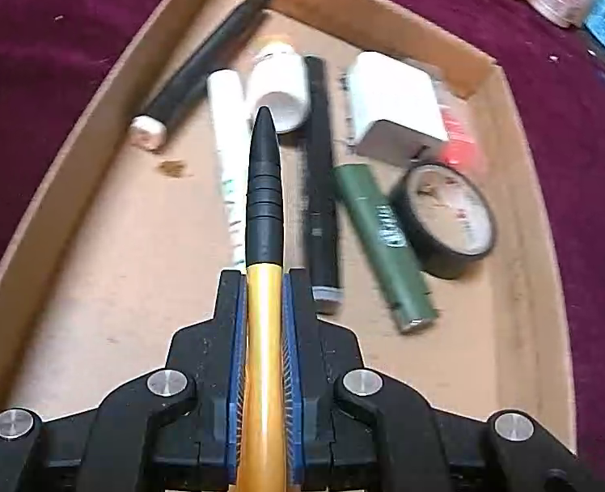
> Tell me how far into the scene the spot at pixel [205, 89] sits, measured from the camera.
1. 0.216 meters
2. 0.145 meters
1.
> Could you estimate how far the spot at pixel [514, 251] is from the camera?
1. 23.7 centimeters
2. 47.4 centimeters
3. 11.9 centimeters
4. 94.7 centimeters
1.
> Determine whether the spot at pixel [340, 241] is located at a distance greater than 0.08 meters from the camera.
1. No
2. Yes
2.
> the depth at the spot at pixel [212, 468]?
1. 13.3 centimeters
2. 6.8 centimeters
2.
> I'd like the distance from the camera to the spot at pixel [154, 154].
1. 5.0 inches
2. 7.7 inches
2.
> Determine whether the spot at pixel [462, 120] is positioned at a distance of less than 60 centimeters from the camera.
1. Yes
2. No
1.
